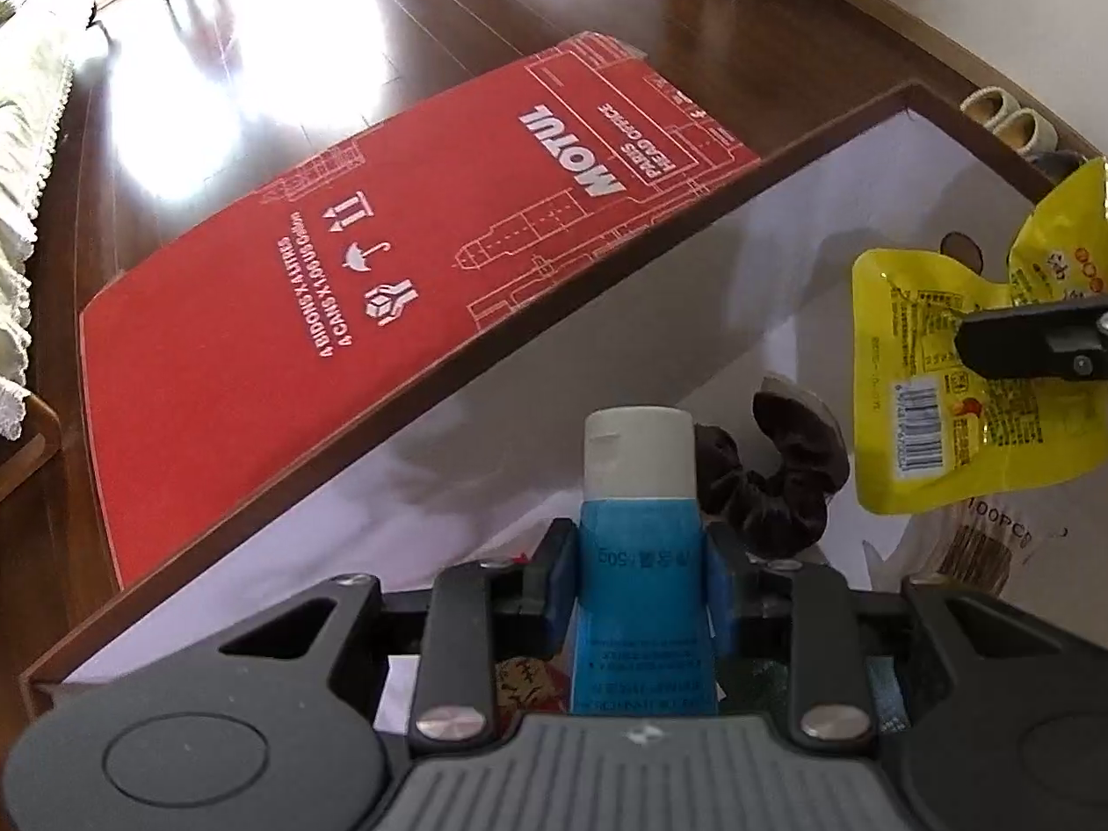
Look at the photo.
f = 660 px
Reading the image from left to right, which do you come to first, the yellow pouch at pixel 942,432 or the white cap at pixel 639,452? The white cap.
Mirror this picture across its vertical midline: is the yellow pouch now right or left of centre? Left.
Dragging both straight at the camera, does the white cap at pixel 639,452 reach it after the dark scrunchie? No.
